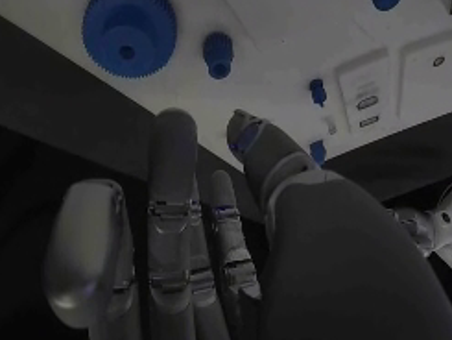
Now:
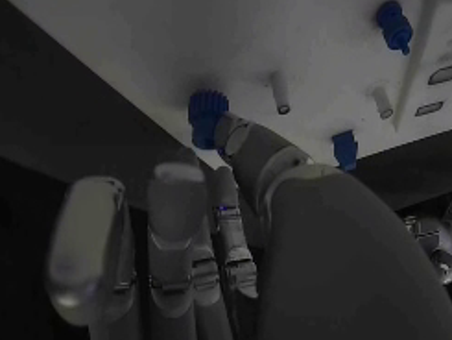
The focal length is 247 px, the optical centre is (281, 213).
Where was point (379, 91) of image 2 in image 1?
[328, 117]
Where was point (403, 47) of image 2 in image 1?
[320, 101]
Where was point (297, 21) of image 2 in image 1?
[268, 99]
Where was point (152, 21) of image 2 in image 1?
[202, 110]
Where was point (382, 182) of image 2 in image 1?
[368, 171]
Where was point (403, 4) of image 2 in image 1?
[321, 79]
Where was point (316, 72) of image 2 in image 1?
[285, 117]
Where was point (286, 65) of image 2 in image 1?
[268, 117]
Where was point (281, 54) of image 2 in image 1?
[264, 113]
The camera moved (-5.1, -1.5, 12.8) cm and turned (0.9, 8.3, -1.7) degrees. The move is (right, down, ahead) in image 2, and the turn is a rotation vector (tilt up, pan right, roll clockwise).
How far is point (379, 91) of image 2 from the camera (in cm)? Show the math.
Same point in image 1: (328, 117)
Lens distortion: too large to triangulate
Estimated depth ~ 15.5 cm
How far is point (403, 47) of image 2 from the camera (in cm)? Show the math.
Same point in image 1: (320, 101)
Lens distortion: too large to triangulate
Estimated depth ~ 9.9 cm
